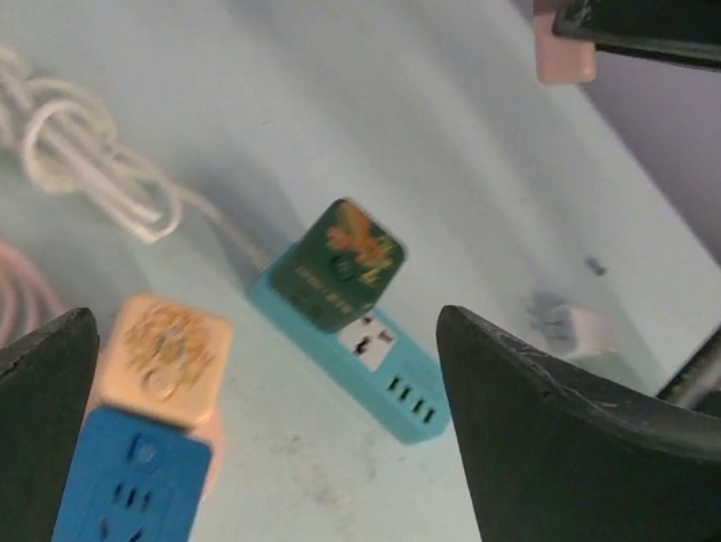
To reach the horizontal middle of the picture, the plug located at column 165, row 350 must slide right.
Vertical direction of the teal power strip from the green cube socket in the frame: down
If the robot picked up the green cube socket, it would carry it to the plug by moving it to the left in the frame.
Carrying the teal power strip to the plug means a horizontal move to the left in the frame.
